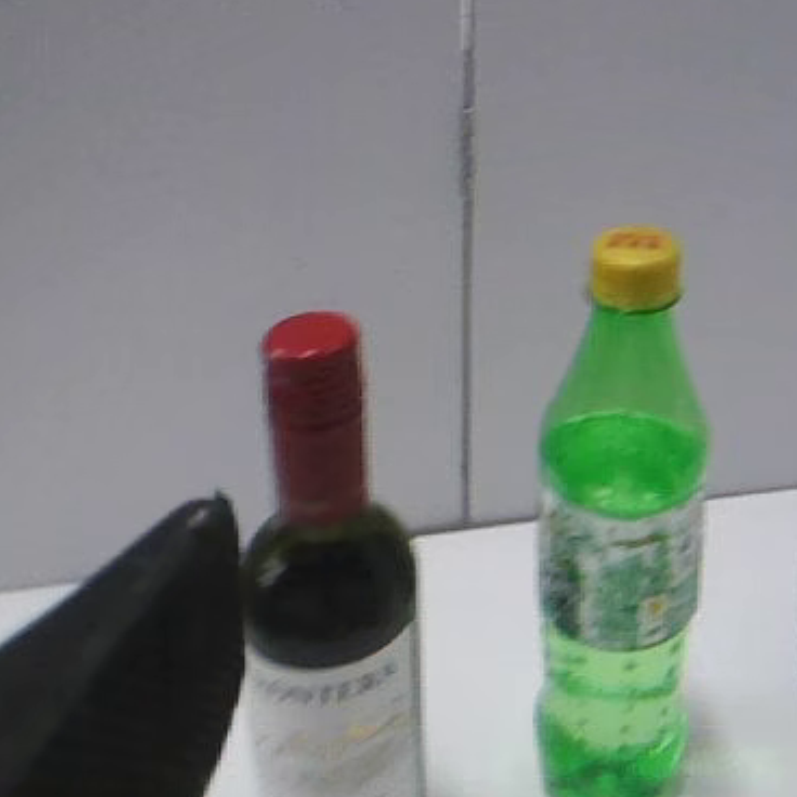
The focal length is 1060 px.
Operator: How far ahead of the fingertips is the green bottle located at <622, 546>, measured along the gripper's pointing direction?
Robot: 205 millimeters
Operator: Straight-line distance, gripper fingertips to the wine bottle located at <330, 611>?
Robot: 210 millimeters
Operator: Is the green bottle located at <622, 546> left or right of the gripper, and by how much?
Robot: 37 millimeters right
